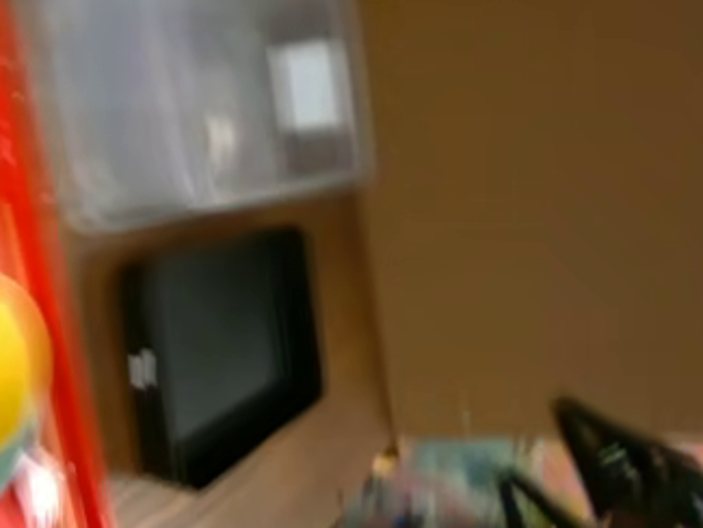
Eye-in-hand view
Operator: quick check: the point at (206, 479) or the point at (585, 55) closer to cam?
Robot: The point at (206, 479).
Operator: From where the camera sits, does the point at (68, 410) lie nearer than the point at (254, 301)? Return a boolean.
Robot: True
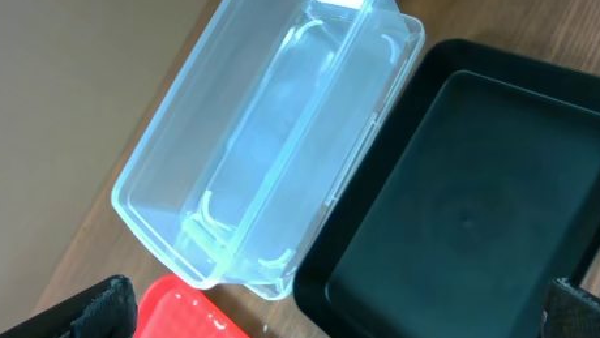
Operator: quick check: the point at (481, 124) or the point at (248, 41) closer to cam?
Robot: The point at (481, 124).
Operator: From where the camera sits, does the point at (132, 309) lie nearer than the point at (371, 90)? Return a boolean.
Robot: True
